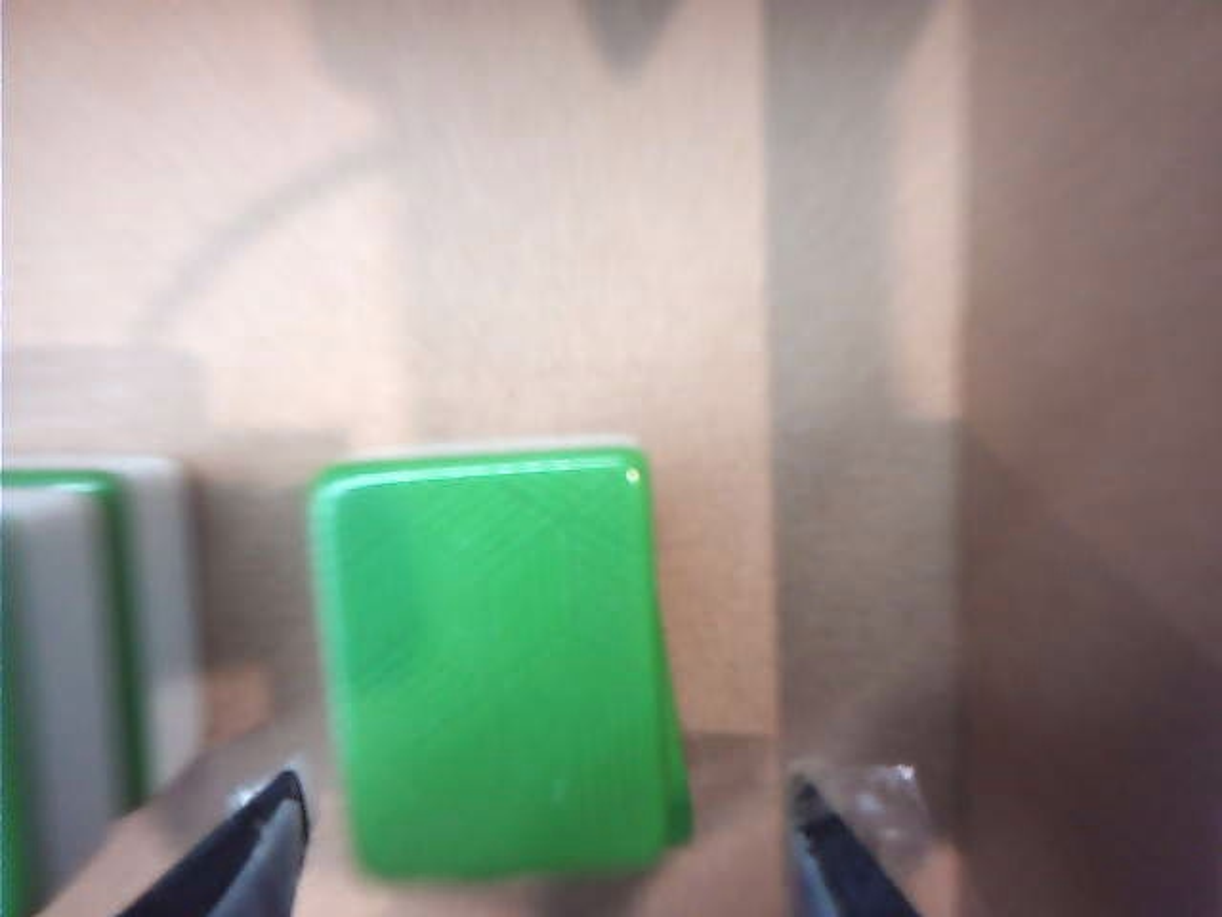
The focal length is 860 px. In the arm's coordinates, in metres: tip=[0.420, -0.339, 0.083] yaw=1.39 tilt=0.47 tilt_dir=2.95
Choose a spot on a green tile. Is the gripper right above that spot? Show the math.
Green tile: at (499, 658)
Where the gripper would land: (542, 808)
Error right in the picture ~ -0.004 m
Error up in the picture ~ 0.021 m
Picture right, in the arm's axes = (cos(yaw), sin(yaw)) = (cos(1.39), sin(1.39)) = (0.180, 0.984)
Picture up, in the arm's axes = (-sin(yaw), cos(yaw)) = (-0.984, 0.180)
Move = error right * picture right + error up * picture up = -0.004 * (0.180, 0.984) + 0.021 * (-0.984, 0.180) = (-0.021, 0.000) m
New position = tip + move = (0.420, -0.339) + (-0.021, 0.000) = (0.399, -0.339) m
Length of the move = sqrt((-0.021)**2 + 0.000**2) = 0.021 m
Lined up (within 0.02 m)? 0.021 >= 0.02, so no
